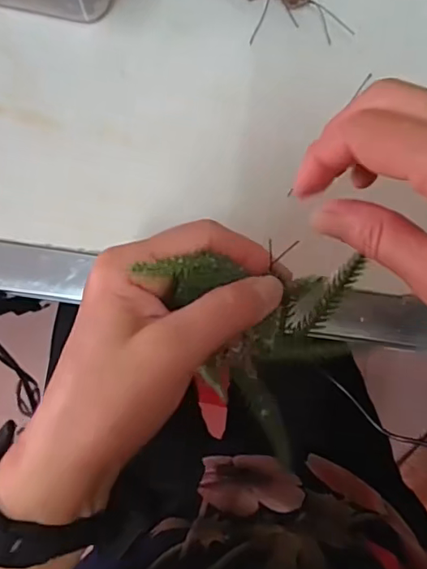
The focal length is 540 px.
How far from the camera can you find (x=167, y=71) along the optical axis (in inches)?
13.52

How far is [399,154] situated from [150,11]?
234mm

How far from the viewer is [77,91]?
0.34 meters

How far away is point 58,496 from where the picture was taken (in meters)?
0.22

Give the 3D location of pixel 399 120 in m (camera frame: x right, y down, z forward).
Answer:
(0.066, -0.058, 0.183)

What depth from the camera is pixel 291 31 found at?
34.0 cm

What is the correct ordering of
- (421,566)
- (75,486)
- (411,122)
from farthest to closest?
(421,566) → (75,486) → (411,122)

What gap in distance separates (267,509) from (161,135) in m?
0.26

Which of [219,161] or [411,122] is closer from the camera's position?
[411,122]

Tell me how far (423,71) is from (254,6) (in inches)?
4.75

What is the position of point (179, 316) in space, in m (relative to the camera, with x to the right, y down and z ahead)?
(-0.013, 0.012, 0.214)

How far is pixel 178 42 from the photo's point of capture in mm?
344

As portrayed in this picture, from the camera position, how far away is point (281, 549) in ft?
1.04

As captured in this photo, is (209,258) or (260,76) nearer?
(209,258)

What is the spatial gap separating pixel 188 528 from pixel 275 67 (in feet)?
0.98

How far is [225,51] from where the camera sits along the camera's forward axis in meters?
0.34

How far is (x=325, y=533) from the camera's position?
347 millimetres

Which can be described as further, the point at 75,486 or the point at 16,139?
the point at 16,139

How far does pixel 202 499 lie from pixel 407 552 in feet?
0.48

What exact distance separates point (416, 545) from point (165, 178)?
0.31 m

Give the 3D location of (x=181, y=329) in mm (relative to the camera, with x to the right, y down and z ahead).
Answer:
(-12, 17, 213)

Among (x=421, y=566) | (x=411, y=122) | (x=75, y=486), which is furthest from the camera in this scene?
(x=421, y=566)

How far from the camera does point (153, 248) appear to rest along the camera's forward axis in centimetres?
23.1
